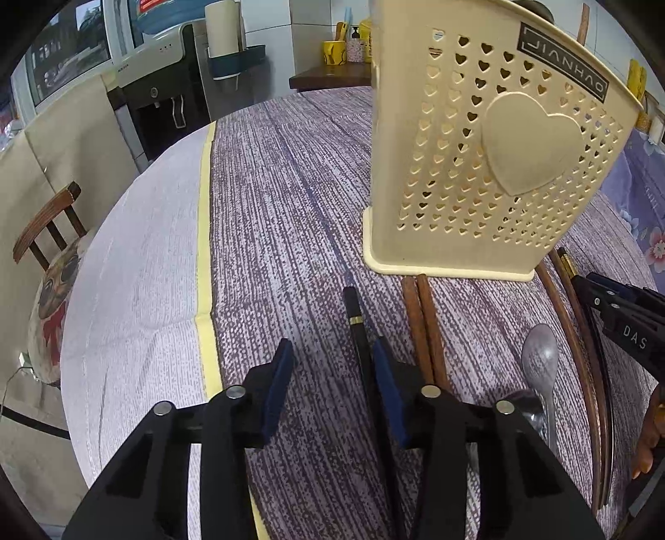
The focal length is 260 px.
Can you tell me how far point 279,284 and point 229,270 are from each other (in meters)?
0.037

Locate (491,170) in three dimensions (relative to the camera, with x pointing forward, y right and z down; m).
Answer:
(0.086, 0.067, -0.046)

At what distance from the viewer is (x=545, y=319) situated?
130 millimetres

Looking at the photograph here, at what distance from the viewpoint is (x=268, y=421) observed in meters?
0.063

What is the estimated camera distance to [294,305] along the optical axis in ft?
0.466

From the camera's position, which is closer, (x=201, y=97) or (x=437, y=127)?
(x=437, y=127)

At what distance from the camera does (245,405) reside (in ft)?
0.217

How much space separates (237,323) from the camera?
13.6cm

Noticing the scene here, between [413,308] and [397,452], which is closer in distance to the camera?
[397,452]

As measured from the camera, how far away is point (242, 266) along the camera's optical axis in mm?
159

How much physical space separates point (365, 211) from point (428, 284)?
2.87 inches

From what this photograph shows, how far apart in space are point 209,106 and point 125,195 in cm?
45.6

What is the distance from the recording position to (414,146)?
8.5cm

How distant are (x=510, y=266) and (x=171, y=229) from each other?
262 mm

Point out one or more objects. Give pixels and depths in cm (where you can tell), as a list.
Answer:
- metal spoon [540,365]: 10.6 cm
- black chopstick [359,328]: 13.3 cm
- cream utensil holder [490,158]: 8.1 cm
- yellow strip [204,249]: 17.0 cm
- wooden chair [45,216]
- purple striped cloth [282,199]: 19.7 cm

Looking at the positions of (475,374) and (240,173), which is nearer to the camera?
(475,374)

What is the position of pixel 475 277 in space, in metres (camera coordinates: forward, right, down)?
(0.149, 0.093, -0.001)

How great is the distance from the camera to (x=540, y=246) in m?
0.120
